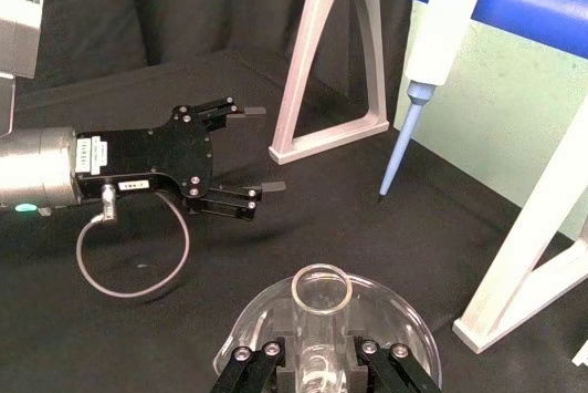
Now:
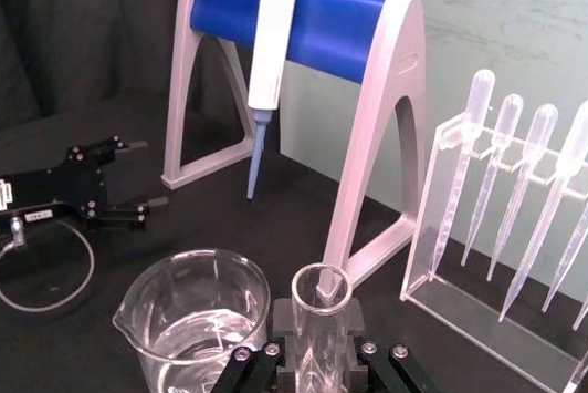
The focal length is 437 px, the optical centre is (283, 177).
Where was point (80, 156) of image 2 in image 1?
[187, 118]
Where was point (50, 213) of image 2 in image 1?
[146, 183]
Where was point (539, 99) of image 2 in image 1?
out of view
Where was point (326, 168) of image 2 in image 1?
[444, 156]
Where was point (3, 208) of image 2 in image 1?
[96, 172]
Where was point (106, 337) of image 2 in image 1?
[194, 340]
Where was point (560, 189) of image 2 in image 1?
out of view
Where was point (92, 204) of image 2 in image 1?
[195, 180]
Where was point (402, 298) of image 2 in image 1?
[576, 360]
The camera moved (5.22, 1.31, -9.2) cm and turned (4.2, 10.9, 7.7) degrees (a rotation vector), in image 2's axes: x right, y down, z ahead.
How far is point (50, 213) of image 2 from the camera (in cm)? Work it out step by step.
Match in image 1: (146, 183)
Lens distortion: small
Corrected for the turn = (146, 183) rotated by (-4.2, -10.9, -7.7) degrees = (51, 243)
Disparity in y = 243 - 213 = 30 px
Pixels from centre = 243 - 177 = 66 px
Depth = (focal length * move down - pixels from centre * move ahead) / disparity = (437 * 1.31 - 66 * (-9.2)) / 30 = (572.47 - (-607.2)) / 30 = 1179.67 / 30 = 39.3 cm
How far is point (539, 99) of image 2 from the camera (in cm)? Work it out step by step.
Match in image 1: out of view, so can't triangulate
Estimated depth ≈ 64.9 cm
